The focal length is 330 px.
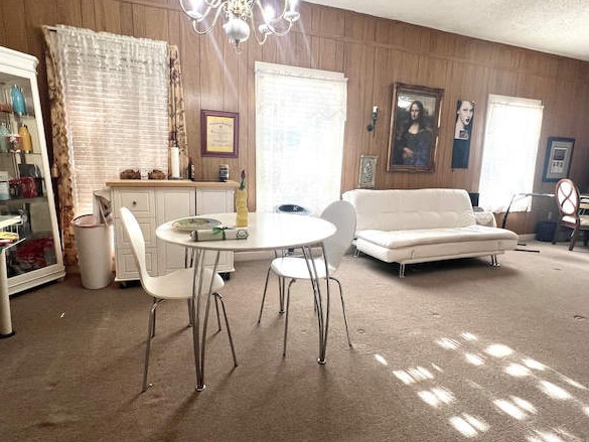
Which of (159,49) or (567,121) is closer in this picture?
(159,49)

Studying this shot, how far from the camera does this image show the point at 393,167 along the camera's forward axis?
4.22 meters

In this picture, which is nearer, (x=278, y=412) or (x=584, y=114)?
(x=278, y=412)

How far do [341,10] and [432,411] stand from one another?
3837mm

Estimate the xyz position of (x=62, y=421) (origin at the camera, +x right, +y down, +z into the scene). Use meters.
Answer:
(-0.99, 0.86, 1.37)

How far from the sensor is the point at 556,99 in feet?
16.5

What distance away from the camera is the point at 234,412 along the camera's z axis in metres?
1.47

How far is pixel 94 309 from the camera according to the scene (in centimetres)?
237

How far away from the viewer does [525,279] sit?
3.38 meters

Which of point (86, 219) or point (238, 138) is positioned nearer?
point (86, 219)

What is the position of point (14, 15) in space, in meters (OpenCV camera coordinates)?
(-2.28, -1.67, 2.60)

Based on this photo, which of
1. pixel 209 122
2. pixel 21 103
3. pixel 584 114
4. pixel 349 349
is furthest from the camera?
pixel 584 114

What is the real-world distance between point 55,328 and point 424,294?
2808 mm

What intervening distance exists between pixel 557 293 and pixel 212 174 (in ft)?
11.3

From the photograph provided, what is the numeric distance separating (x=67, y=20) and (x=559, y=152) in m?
6.60

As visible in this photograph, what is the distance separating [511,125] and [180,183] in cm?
469

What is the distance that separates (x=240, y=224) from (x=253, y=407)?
0.91 meters

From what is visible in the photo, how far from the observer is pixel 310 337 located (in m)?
2.10

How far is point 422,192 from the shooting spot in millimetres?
4146

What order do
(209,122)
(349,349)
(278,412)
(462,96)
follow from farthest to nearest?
1. (462,96)
2. (209,122)
3. (349,349)
4. (278,412)

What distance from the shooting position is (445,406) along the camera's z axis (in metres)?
1.57

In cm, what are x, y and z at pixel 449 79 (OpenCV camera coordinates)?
(202, -185, 435)

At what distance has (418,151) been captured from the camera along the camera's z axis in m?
4.32
